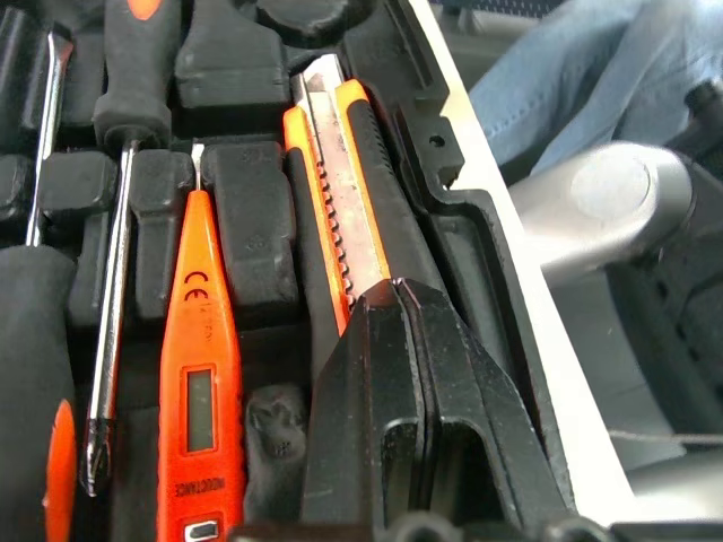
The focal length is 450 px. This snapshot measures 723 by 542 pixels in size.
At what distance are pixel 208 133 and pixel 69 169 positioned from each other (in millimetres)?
46

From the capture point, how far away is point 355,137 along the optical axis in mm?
133

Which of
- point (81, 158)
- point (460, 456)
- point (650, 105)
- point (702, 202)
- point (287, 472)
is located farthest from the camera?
point (650, 105)

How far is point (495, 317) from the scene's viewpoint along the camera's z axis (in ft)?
0.370

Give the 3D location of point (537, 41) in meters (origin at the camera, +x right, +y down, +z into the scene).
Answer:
(0.332, -0.420, 0.814)

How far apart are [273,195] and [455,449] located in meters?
0.086

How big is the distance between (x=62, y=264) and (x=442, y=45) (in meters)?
0.168

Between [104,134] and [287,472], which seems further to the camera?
[104,134]

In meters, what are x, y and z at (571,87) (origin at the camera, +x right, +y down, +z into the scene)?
(0.405, -0.344, 0.836)

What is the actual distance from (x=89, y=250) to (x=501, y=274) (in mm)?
107

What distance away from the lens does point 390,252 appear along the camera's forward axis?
0.112 metres

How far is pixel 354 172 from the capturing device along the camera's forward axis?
0.128m

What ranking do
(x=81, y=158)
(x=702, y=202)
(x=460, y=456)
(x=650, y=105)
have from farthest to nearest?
(x=650, y=105) > (x=702, y=202) > (x=81, y=158) > (x=460, y=456)

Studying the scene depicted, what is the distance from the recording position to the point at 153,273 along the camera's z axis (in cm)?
11.5

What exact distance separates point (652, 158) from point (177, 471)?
0.330 metres

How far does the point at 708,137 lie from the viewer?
33.8cm

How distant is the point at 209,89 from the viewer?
146 millimetres

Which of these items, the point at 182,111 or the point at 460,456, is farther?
the point at 182,111

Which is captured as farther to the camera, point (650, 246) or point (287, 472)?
point (650, 246)

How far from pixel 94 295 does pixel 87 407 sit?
2.7 centimetres

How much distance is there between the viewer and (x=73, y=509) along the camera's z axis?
94 mm

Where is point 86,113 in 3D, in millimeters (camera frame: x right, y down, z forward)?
(-87, -50, 143)

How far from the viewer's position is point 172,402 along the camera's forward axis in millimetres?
98
